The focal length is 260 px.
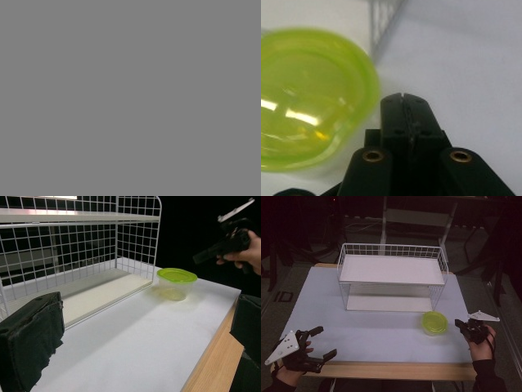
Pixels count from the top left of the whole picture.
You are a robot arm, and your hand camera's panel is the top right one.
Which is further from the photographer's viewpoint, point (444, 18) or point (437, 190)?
point (444, 18)

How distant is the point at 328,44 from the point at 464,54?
0.144 m

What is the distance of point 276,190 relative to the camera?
17.5 cm

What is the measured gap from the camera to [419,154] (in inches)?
3.10

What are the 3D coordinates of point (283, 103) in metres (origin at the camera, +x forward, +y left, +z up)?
(0.151, 0.066, -0.004)

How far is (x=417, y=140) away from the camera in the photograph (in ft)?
0.257

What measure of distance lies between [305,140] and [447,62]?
16.3cm

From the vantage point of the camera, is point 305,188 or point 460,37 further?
point 460,37

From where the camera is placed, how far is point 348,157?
191 mm

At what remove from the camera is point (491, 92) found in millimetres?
234

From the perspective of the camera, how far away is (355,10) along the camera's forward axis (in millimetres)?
269

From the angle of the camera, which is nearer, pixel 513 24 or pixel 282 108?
pixel 282 108

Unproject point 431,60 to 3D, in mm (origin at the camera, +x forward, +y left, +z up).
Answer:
(252, -38, 36)

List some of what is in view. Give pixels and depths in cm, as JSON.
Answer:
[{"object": "green-lidded container", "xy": [285, 101], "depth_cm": 15.2}]

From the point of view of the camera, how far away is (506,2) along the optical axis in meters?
0.310

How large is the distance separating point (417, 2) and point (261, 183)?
0.246m

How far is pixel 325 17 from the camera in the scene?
262 mm

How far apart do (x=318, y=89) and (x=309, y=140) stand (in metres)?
0.034
